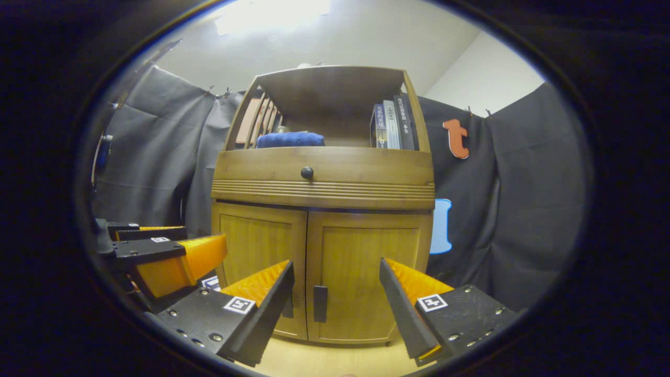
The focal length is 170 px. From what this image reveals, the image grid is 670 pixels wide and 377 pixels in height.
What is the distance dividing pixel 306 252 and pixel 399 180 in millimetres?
256

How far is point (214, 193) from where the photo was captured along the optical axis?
338mm

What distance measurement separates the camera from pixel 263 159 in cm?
35.4

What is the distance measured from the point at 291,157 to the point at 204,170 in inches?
22.94

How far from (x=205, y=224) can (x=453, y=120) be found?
1.573 meters

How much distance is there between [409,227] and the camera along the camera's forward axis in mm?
312

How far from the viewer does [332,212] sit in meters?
0.328

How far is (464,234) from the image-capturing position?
702 millimetres

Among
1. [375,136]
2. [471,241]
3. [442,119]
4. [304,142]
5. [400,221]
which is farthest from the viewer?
[442,119]

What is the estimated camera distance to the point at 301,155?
13.88 inches

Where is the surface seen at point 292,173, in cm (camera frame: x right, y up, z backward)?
(-8.9, 4.5, -34.3)

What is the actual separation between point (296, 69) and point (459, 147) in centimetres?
100.6

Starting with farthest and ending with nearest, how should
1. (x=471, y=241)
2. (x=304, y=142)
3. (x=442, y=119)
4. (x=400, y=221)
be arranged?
(x=442, y=119) > (x=471, y=241) > (x=304, y=142) > (x=400, y=221)

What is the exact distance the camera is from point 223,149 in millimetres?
392

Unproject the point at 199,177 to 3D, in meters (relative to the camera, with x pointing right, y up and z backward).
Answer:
(-0.627, 0.077, -0.585)

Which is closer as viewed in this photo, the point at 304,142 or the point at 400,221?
the point at 400,221

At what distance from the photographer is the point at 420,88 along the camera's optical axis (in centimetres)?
254.0

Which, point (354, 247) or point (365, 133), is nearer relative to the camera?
point (354, 247)

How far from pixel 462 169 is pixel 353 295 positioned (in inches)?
36.97

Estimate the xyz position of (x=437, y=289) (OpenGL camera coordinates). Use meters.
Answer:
(0.070, -0.075, -0.081)

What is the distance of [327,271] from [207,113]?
113.3 centimetres

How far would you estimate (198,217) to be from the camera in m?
0.554

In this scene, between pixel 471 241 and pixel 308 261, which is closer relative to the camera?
pixel 308 261
